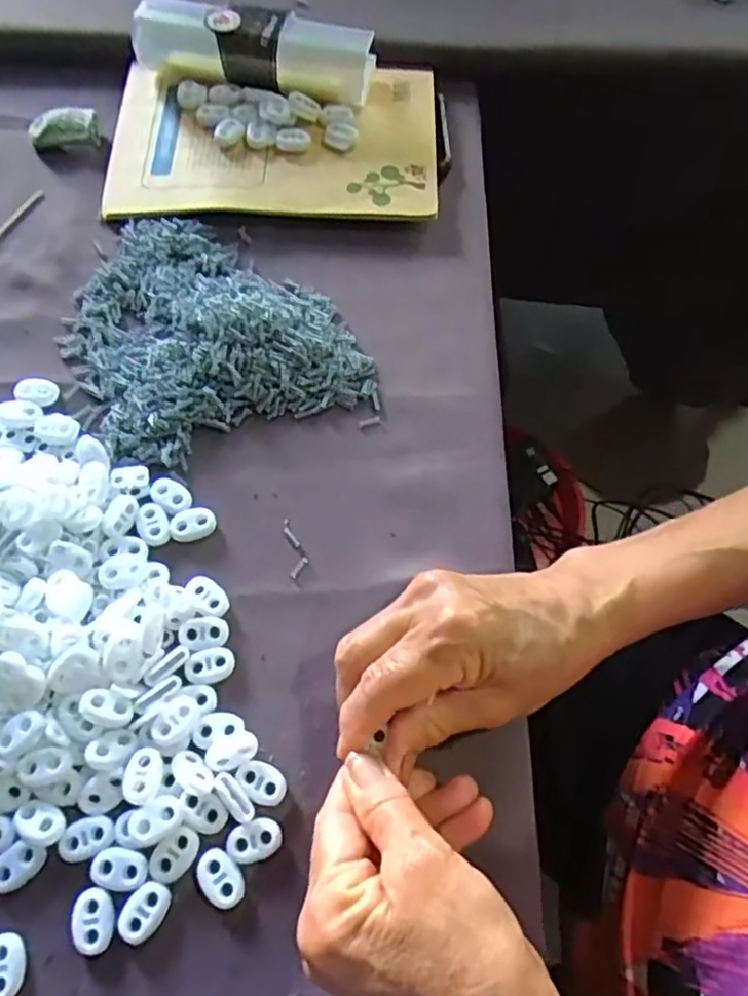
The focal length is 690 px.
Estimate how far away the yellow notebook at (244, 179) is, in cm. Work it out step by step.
Edges: (113, 141), (436, 141)
Physical size ≈ 20.9 cm
Size in the image = 436 − 113 = 323 px
Depth = focal length × physical size ÷ size in the image = 690 × 20.9 ÷ 323 = 44.6 cm
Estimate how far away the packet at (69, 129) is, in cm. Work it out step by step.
Edges: (28, 132), (98, 124)
Physical size ≈ 4.6 cm
Size in the image = √((98 − 28)² + (132 − 124)²) = 70 px
Depth = focal length × physical size ÷ size in the image = 690 × 4.6 ÷ 70 = 45.3 cm
